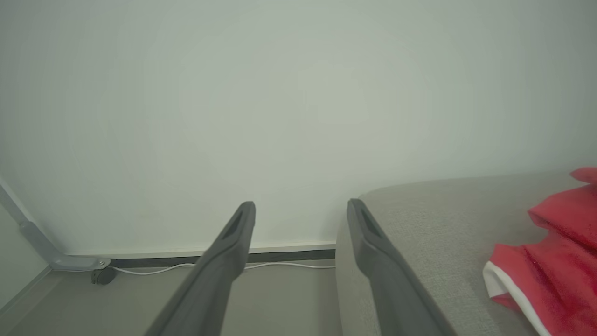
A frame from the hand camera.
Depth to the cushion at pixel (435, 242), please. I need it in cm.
around 29.6 cm

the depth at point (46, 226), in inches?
around 28.4 in

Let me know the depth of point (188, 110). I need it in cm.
around 52.5 cm

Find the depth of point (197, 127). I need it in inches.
around 21.4 in

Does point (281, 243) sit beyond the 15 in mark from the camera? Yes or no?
yes

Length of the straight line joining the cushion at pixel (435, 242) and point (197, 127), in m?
around 0.532 m

